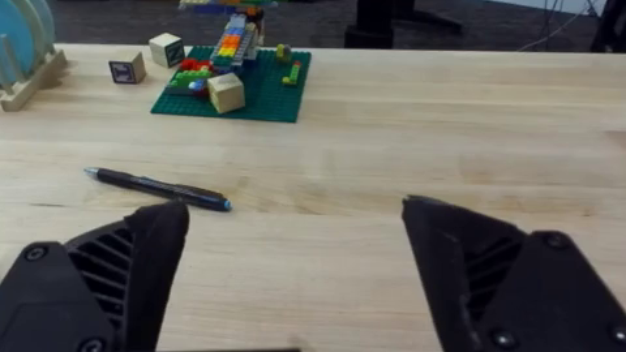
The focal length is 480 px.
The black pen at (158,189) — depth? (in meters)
0.411
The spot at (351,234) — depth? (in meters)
0.385
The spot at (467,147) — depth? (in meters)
0.475
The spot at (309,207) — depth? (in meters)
0.406
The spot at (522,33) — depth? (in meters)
2.721
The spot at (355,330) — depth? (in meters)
0.320
